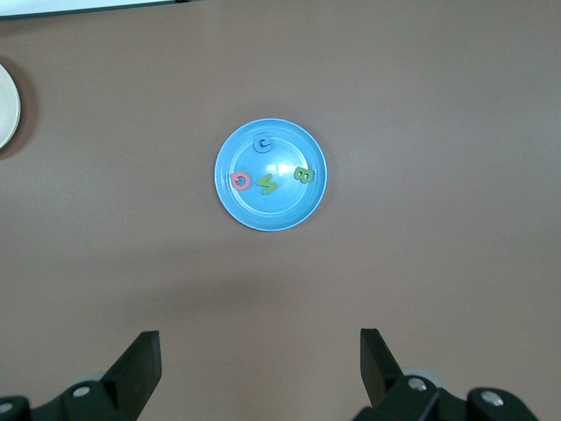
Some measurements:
The real-world distance between pixel 224,138 and pixel 51,326 is approximately 48 cm.
Measured from the camera, pixel 51,326 is 63 cm away.
The direct distance between pixel 171,210 and pixel 252,356 works out to 31 cm.
In this image, the depth of pixel 224,138 is roughly 62 cm.
